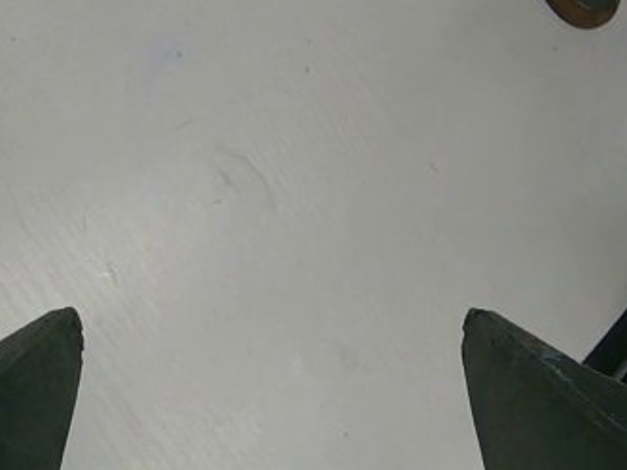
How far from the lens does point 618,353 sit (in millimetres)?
531

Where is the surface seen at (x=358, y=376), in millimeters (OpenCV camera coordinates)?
(25, 78, 413)

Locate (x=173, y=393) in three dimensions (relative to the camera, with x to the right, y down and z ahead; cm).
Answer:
(-6.8, 7.6, 35.6)

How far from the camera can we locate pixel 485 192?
0.48 meters

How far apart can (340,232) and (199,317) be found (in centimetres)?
9.8

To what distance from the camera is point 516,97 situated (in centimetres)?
51.3

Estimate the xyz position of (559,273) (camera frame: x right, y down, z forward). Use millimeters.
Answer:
(166, 26, 509)

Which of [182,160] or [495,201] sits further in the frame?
[495,201]

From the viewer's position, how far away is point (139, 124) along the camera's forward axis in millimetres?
367

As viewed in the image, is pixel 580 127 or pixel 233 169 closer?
pixel 233 169

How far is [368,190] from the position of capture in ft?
1.43

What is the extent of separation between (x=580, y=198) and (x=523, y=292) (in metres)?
0.09

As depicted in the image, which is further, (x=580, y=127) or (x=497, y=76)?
(x=580, y=127)

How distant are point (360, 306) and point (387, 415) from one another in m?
0.06

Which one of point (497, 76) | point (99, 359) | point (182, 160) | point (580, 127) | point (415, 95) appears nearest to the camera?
point (99, 359)

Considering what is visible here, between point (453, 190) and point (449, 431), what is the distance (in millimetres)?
146

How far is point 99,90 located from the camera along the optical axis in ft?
1.18

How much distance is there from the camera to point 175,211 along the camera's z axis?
0.37m

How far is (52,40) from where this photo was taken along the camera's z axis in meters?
0.35

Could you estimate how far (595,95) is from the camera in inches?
21.94

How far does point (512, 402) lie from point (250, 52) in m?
0.32

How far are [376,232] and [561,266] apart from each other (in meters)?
0.15

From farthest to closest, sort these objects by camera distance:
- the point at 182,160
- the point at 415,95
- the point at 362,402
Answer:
the point at 415,95, the point at 362,402, the point at 182,160
